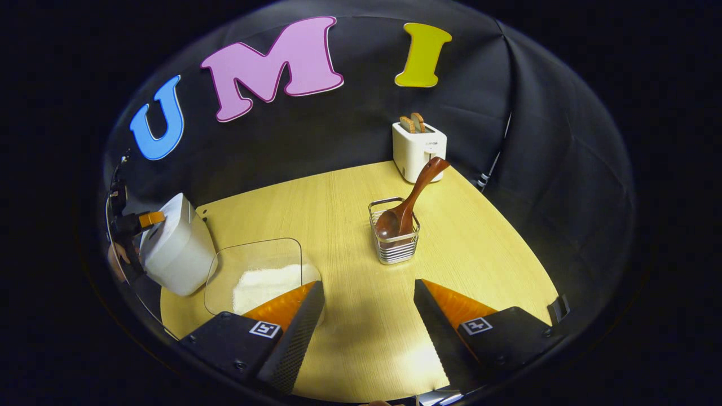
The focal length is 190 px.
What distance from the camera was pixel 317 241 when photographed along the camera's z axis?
41.4 cm

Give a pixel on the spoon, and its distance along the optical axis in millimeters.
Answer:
[408, 204], 297 millimeters

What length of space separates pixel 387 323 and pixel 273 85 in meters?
0.624

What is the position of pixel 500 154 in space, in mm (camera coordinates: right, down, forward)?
(547, -241, 535)

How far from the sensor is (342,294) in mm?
305

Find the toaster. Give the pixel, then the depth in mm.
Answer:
(418,148), 433 mm

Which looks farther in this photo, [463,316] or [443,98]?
[443,98]

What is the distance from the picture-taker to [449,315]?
8.1 centimetres

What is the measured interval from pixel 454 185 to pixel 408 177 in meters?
0.148

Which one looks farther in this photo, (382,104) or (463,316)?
(382,104)

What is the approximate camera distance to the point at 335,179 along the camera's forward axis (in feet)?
2.003

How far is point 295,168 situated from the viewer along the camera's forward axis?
1.949 ft

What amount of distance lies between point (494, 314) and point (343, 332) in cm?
27.0

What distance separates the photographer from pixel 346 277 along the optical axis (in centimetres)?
33.2

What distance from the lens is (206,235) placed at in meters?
0.386

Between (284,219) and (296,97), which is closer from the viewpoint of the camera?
(296,97)

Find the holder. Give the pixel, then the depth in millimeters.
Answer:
[395,251], 314 millimeters

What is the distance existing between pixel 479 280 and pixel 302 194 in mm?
554

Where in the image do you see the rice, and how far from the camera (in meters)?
[262, 285], 0.285 meters

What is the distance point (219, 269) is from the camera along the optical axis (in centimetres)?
35.4

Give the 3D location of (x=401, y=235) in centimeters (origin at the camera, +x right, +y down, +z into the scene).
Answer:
(6.5, 5.1, 28.7)
